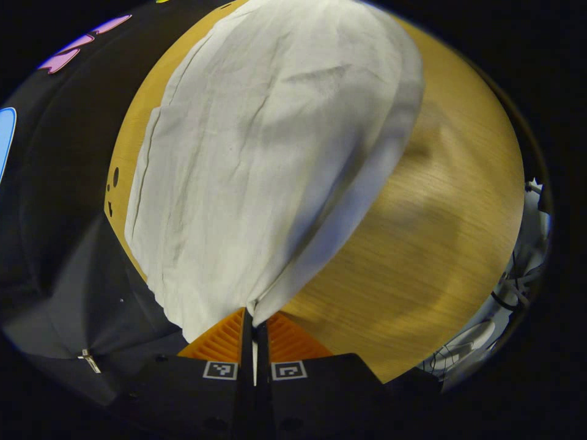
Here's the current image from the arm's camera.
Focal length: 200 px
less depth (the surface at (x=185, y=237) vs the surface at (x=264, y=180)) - The surface at (x=264, y=180).
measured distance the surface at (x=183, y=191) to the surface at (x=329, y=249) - 14.7 cm.
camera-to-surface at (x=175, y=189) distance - 17.1 cm.
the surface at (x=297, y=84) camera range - 10.9 cm.
